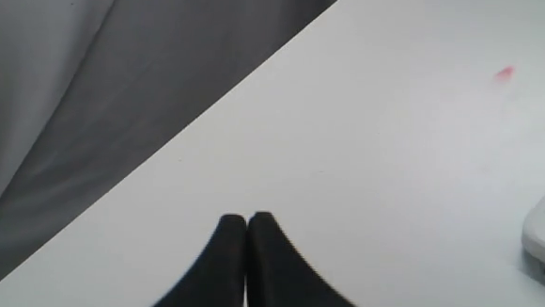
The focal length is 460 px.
How far away does the strip at [536, 228] sit from the point where this was shot?
345 millimetres

With respect to the gripper, is the strip at [536, 228] located on the left or on the right?
right

